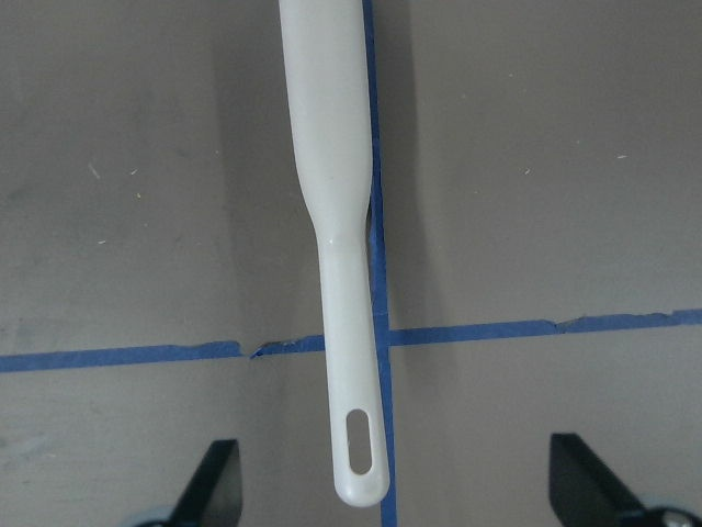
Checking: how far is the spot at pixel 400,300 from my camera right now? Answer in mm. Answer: Roughly 305 millimetres
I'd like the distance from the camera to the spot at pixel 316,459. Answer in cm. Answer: Roughly 31.0 centimetres
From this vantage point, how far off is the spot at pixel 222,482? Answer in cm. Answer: Roughly 12.6 centimetres
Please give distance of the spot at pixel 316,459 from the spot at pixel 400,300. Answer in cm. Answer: Roughly 11.0 centimetres
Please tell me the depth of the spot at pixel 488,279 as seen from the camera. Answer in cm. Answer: Roughly 30.8 centimetres
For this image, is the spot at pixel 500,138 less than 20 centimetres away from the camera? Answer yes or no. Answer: No
